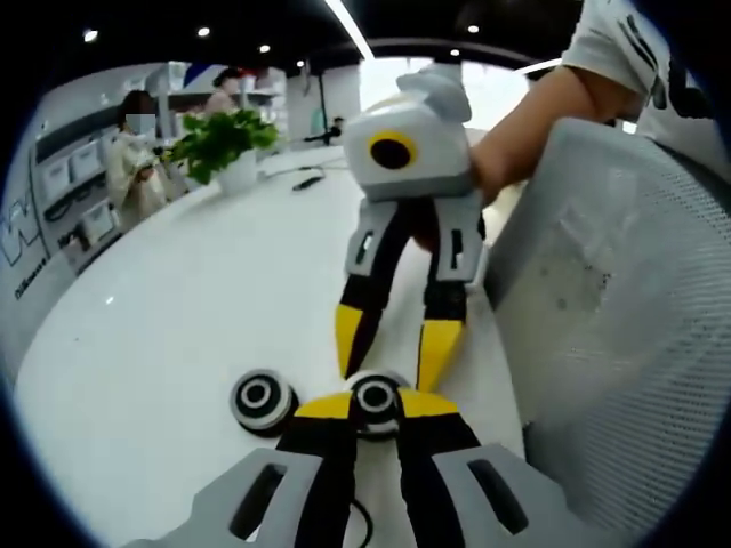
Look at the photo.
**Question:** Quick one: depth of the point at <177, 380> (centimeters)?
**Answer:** 14.2 centimeters.

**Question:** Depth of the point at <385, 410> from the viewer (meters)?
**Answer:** 0.115 meters.

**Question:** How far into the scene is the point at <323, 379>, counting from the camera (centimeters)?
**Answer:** 15.1 centimeters.

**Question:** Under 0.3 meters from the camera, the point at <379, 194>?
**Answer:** Yes.

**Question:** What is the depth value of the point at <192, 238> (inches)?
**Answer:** 15.6 inches.

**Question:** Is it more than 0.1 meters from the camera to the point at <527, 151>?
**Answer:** Yes.

